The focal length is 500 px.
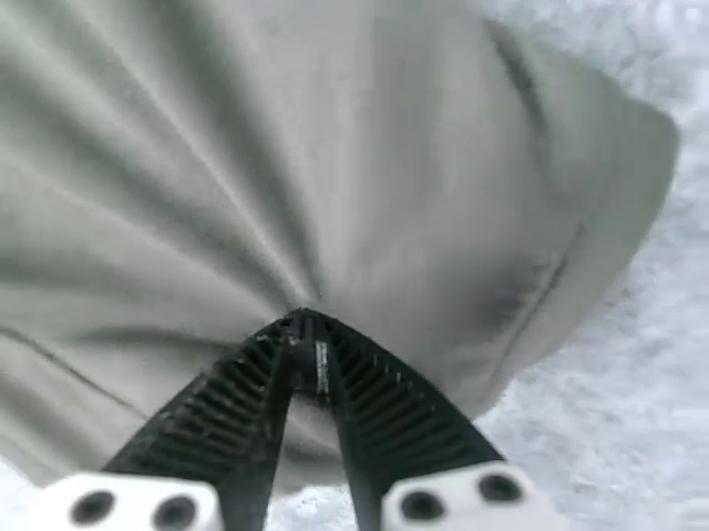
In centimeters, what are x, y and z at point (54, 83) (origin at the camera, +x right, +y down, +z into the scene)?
(-5.8, -3.4, 9.9)

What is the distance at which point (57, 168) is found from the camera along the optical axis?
10.9cm

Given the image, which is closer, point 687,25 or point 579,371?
point 687,25

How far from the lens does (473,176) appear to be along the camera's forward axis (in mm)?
98

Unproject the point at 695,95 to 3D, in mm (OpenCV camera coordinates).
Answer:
(59, -28, 86)

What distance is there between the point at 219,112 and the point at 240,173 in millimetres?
13

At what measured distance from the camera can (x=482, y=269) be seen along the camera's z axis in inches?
4.27

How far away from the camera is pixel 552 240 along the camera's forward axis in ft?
0.34

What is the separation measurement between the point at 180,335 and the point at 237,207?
0.04 metres

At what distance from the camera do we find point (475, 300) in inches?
4.45

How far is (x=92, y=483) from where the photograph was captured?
0.247 feet

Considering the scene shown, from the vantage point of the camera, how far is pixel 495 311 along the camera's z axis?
11.4cm

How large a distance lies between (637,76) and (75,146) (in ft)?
0.35

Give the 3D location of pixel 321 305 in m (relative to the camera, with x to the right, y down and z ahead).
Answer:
(-0.006, 0.011, 0.120)

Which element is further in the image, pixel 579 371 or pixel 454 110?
pixel 579 371

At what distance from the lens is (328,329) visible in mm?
120

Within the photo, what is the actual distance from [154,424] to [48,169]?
6.0 cm

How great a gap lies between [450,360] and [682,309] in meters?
0.05

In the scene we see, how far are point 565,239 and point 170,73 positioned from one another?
0.08 meters

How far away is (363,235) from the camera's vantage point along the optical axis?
0.11 meters

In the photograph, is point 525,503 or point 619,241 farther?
point 619,241
